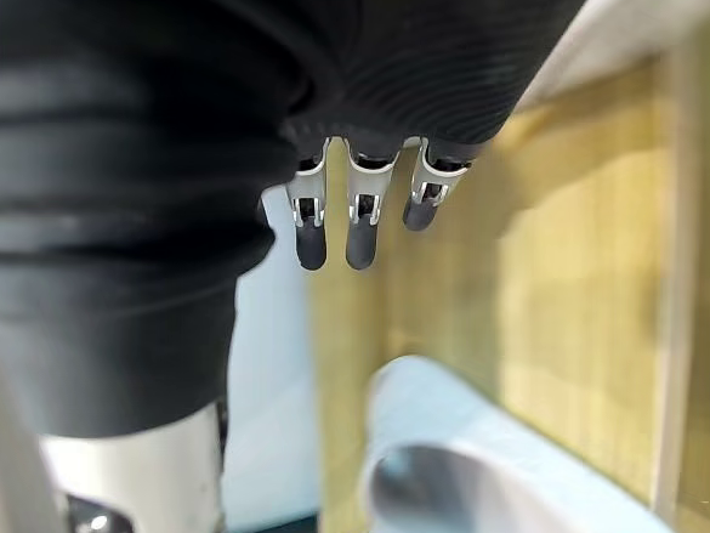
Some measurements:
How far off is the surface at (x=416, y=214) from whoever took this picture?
About 153 millimeters
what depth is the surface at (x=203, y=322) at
About 53 millimeters
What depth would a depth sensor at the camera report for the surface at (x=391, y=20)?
About 49 millimeters
